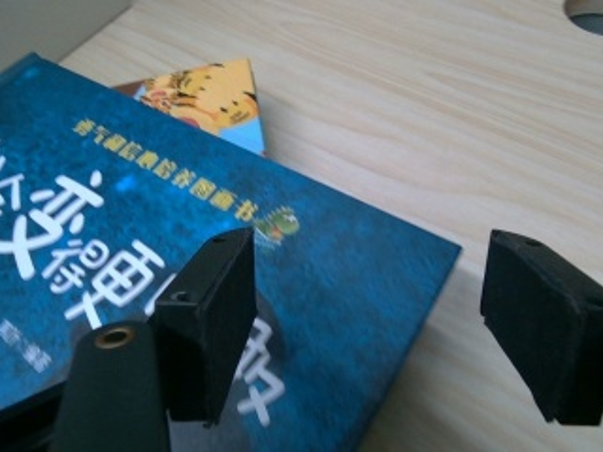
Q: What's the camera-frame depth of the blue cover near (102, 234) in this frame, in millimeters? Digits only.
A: 140
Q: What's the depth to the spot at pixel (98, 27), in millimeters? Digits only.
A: 276
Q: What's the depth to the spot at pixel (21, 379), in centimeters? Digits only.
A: 10.1
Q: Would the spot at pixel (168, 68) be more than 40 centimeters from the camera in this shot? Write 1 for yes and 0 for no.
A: 0
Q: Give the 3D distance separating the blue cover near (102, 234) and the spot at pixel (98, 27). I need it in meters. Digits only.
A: 0.202
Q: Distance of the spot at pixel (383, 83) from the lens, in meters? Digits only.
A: 0.209
